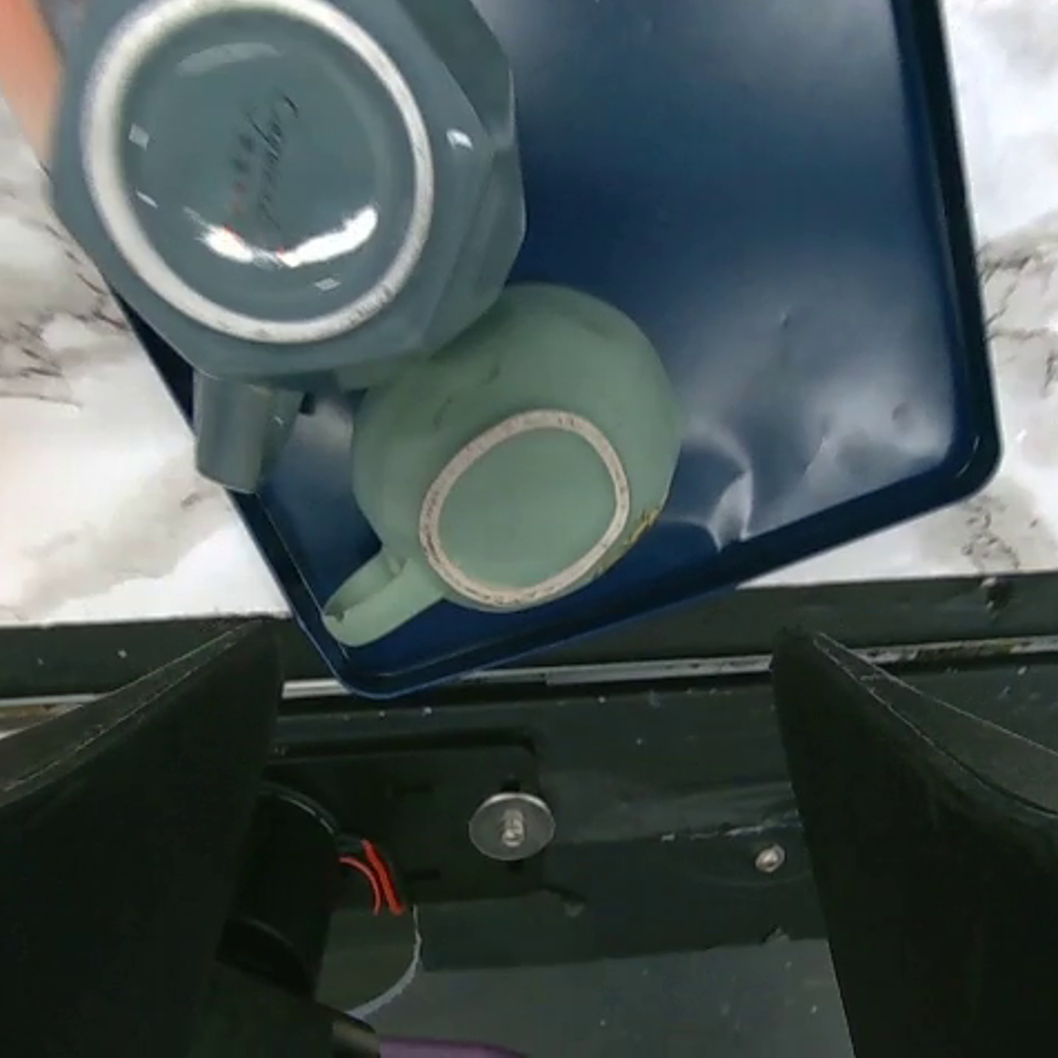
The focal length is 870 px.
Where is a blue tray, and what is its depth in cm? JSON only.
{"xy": [741, 156], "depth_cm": 22.7}
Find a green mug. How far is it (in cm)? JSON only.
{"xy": [514, 458], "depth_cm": 19.2}
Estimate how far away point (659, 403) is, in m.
0.222
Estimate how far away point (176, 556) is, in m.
0.265
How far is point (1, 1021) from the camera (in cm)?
7.6
